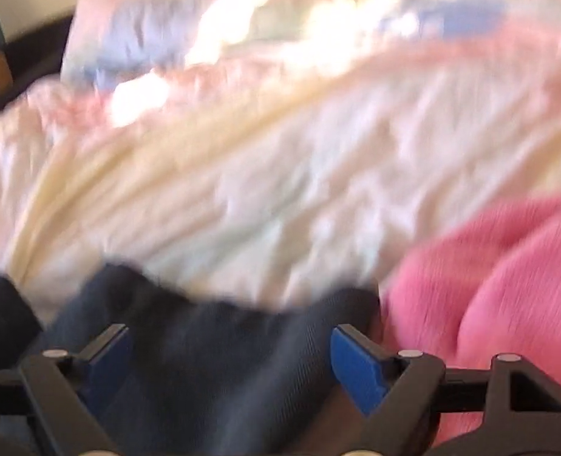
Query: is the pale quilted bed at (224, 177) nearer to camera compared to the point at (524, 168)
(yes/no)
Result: no
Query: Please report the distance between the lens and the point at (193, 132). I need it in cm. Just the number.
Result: 49.8
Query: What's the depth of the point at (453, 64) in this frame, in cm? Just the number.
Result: 42.5
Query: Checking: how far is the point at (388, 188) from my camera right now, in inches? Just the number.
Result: 13.1
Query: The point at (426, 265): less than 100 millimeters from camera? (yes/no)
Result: no
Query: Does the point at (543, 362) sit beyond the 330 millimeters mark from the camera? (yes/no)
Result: no
